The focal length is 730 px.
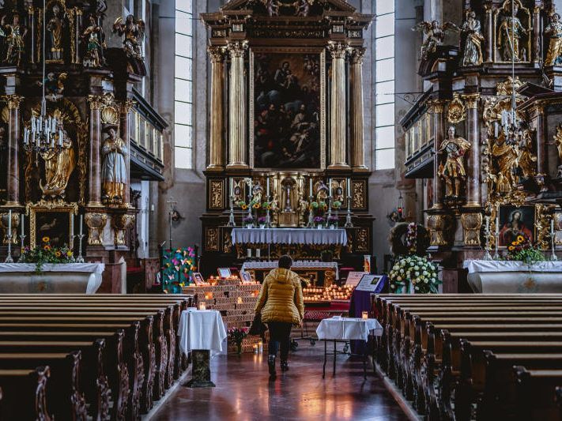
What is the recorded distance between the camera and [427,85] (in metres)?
25.6

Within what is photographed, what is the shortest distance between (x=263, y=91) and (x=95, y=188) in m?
9.67

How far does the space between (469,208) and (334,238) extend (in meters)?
5.98

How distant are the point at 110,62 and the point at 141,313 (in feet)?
38.3

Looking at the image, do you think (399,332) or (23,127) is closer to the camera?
(399,332)

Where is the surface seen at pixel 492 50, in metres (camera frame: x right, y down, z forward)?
(5.21, -3.94, 17.98)

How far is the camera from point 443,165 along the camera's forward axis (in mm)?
18328

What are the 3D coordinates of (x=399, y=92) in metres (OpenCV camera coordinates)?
(4.45, -4.45, 27.48)

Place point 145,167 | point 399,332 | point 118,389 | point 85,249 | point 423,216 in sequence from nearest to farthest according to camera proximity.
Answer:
1. point 118,389
2. point 399,332
3. point 85,249
4. point 145,167
5. point 423,216

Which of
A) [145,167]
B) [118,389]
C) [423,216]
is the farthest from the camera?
[423,216]

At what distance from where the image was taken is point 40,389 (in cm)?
417

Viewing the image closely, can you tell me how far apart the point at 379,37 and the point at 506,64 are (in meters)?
11.3

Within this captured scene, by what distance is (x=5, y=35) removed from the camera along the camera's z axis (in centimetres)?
1764

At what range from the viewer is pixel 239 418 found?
7.81 m

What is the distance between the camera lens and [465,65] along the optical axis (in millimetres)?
17922

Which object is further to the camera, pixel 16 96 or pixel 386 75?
pixel 386 75

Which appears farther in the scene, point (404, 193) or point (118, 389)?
point (404, 193)

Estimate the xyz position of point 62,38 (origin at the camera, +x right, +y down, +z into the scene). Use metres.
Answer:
(-5.34, -4.21, 17.86)

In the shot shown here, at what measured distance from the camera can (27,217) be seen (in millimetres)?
17359

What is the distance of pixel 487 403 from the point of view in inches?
203

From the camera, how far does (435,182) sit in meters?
18.4

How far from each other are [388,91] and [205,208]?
8.33m

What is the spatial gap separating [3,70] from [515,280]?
1270 centimetres
